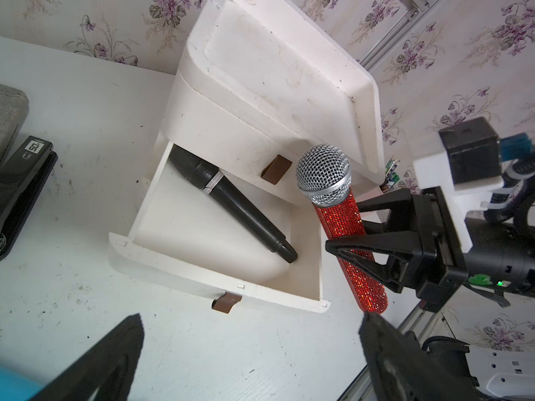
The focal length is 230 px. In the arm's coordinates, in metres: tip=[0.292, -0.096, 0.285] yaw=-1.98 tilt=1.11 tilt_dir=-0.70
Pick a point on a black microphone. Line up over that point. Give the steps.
Black microphone: at (235, 204)
Where the gripper would land: (150, 342)
Gap right in the image ≈ 0.063 m
Gap up in the image ≈ 0.157 m
Image right, in the arm's axes = (cos(yaw), sin(yaw)) = (cos(-1.98), sin(-1.98)) = (-0.398, -0.917)
Image up, in the arm's axes = (-sin(yaw), cos(yaw)) = (0.917, -0.398)
Move = gap right * image right + gap up * image up = 0.063 * (-0.398, -0.917) + 0.157 * (0.917, -0.398) = (0.119, -0.120) m
New position = tip + move = (0.292, -0.096) + (0.119, -0.120) = (0.411, -0.216) m
Length of the move = sqrt(0.119^2 + (-0.120)^2) = 0.169 m
Lined up already (within 0.02 m)? 0.169 >= 0.02, so no
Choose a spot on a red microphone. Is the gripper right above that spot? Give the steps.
Red microphone: at (343, 222)
Where the gripper would land: (150, 342)
Gap right in the image ≈ 0.125 m
Gap up in the image ≈ 0.092 m
Image right, in the arm's axes = (cos(yaw), sin(yaw)) = (cos(-1.98), sin(-1.98)) = (-0.398, -0.917)
Image up, in the arm's axes = (-sin(yaw), cos(yaw)) = (0.917, -0.398)
Move = gap right * image right + gap up * image up = 0.125 * (-0.398, -0.917) + 0.092 * (0.917, -0.398) = (0.035, -0.151) m
New position = tip + move = (0.292, -0.096) + (0.035, -0.151) = (0.327, -0.247) m
Length of the move = sqrt(0.035^2 + (-0.151)^2) = 0.155 m
Lined up (within 0.02 m)? 0.155 >= 0.02, so no
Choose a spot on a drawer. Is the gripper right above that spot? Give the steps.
Drawer: at (179, 267)
Where the gripper would land: (150, 342)
Gap right in the image ≈ -0.011 m, ignoring height (the point only appears right of the landing spot because of the viewpoint)
Gap up in the image ≈ 0.051 m
Image right, in the arm's axes = (cos(yaw), sin(yaw)) = (cos(-1.98), sin(-1.98)) = (-0.398, -0.917)
Image up, in the arm's axes = (-sin(yaw), cos(yaw)) = (0.917, -0.398)
Move = gap right * image right + gap up * image up = -0.011 * (-0.398, -0.917) + 0.051 * (0.917, -0.398) = (0.051, -0.010) m
New position = tip + move = (0.292, -0.096) + (0.051, -0.010) = (0.343, -0.106) m
Length of the move = sqrt(0.051^2 + (-0.010)^2) = 0.052 m
Lined up (within 0.02 m)? 0.052 >= 0.02, so no
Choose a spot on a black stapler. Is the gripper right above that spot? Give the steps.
Black stapler: at (2, 204)
Where the gripper would land: (150, 342)
Gap right in the image ≈ -0.182 m
Gap up in the image ≈ 0.114 m
Image right, in the arm's axes = (cos(yaw), sin(yaw)) = (cos(-1.98), sin(-1.98)) = (-0.398, -0.917)
Image up, in the arm's axes = (-sin(yaw), cos(yaw)) = (0.917, -0.398)
Move = gap right * image right + gap up * image up = -0.182 * (-0.398, -0.917) + 0.114 * (0.917, -0.398) = (0.177, 0.122) m
New position = tip + move = (0.292, -0.096) + (0.177, 0.122) = (0.469, 0.026) m
Length of the move = sqrt(0.177^2 + 0.122^2) = 0.215 m
Lined up (within 0.02 m)? 0.215 >= 0.02, so no
